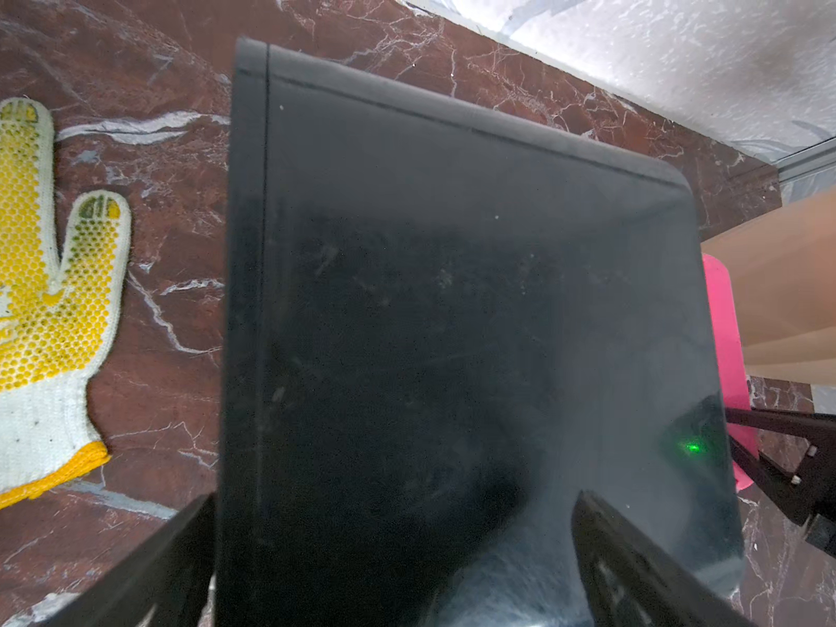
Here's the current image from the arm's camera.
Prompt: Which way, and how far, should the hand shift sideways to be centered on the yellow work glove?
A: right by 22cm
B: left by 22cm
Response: B: left by 22cm

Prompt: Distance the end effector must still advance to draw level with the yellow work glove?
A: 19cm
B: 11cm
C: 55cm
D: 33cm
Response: B: 11cm

